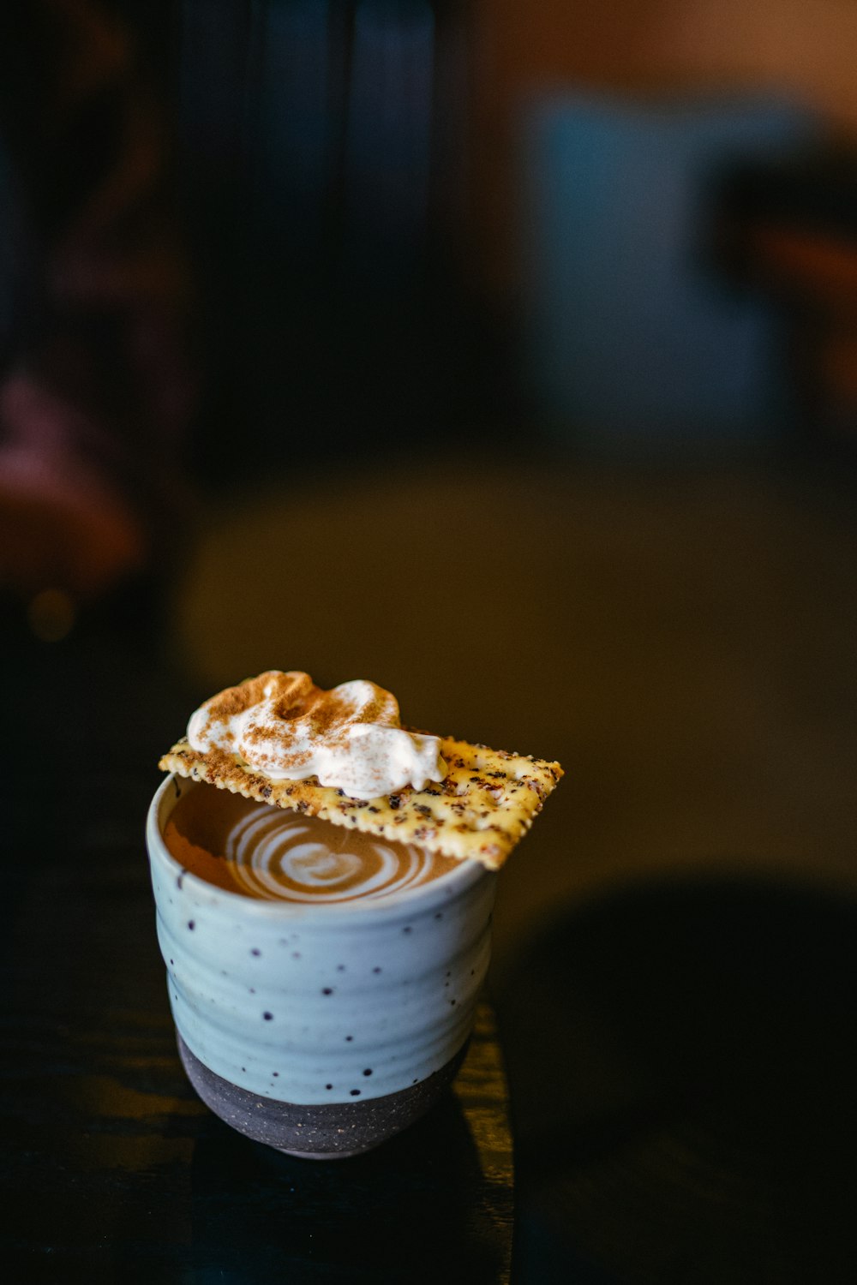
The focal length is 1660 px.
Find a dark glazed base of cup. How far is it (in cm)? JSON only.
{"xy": [321, 1118], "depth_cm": 39.4}
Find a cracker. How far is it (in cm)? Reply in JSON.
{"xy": [406, 815], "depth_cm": 39.9}
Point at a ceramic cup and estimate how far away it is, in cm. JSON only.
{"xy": [319, 1000], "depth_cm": 37.6}
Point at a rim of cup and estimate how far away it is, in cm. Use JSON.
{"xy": [300, 909], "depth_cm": 36.9}
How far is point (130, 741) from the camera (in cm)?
56.9
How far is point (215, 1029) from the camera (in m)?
0.392
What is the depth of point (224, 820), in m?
0.429
